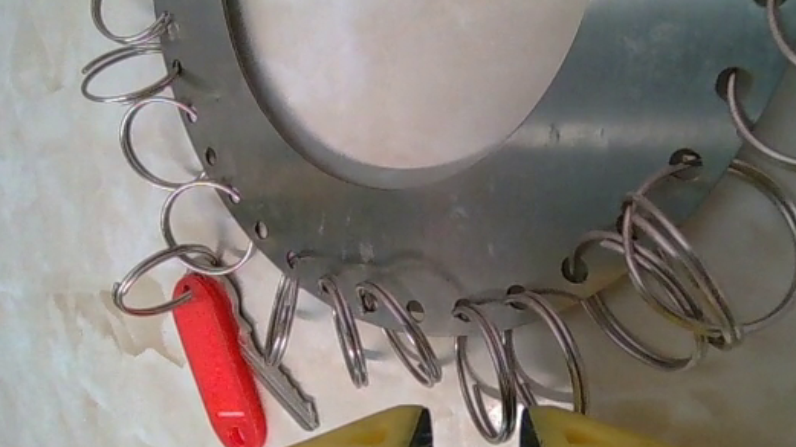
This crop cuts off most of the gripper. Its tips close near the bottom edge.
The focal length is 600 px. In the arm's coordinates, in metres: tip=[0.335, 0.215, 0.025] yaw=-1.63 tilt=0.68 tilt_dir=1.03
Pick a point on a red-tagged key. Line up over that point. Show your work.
Red-tagged key: at (207, 324)
Spot straight below the gripper: (508, 411)
Gap right in the image ≈ -0.087 m
Gap up in the image ≈ -0.002 m
Image right, in the arm's axes = (cos(yaw), sin(yaw)) = (cos(-1.63), sin(-1.63)) = (-0.059, -0.998)
Image up, in the arm's axes = (-sin(yaw), cos(yaw)) = (0.998, -0.059)
Move = gap right · image right + gap up · image up = -0.087 · (-0.059, -0.998) + (-0.002) · (0.998, -0.059) = (0.003, 0.087) m
Goal = tip + move = (0.335, 0.215) + (0.003, 0.087) = (0.338, 0.302) m
Length of the move = √(0.003² + 0.087²) = 0.087 m
Lined up to begin with (within 0.02 m)? 0.087 ≥ 0.02, so no
